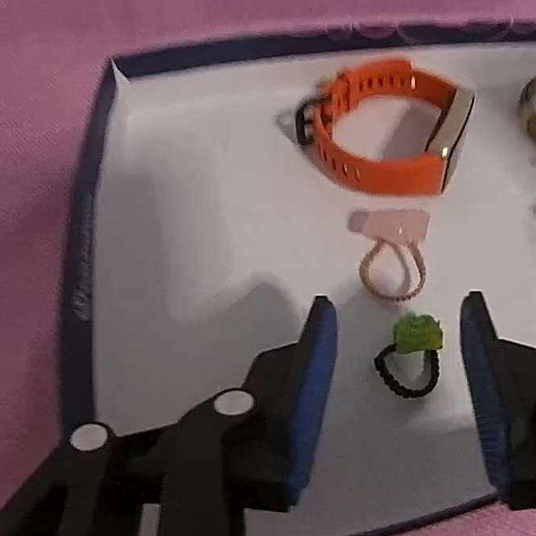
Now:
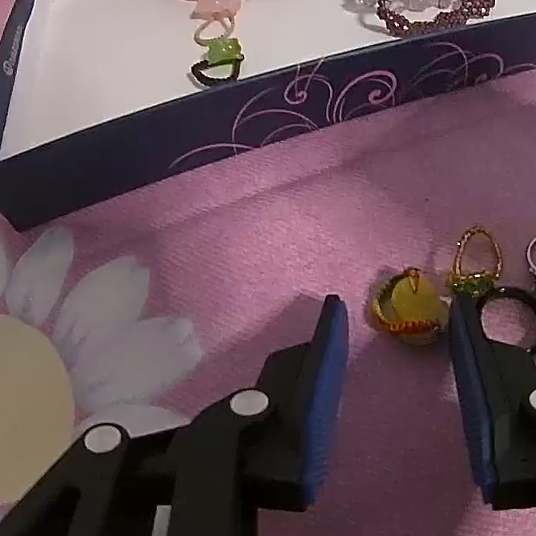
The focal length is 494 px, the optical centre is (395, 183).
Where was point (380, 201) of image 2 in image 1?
out of view
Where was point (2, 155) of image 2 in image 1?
hidden
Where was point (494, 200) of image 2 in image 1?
out of view
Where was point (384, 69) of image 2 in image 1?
out of view
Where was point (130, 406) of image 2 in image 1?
out of view
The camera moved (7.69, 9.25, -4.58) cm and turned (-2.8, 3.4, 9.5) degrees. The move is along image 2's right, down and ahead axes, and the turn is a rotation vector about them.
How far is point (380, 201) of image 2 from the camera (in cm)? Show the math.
In image 1: out of view, so can't triangulate
Depth ≈ 15.7 cm
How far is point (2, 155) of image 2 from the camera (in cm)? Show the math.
In image 1: hidden, so can't triangulate
Depth ≈ 13.5 cm
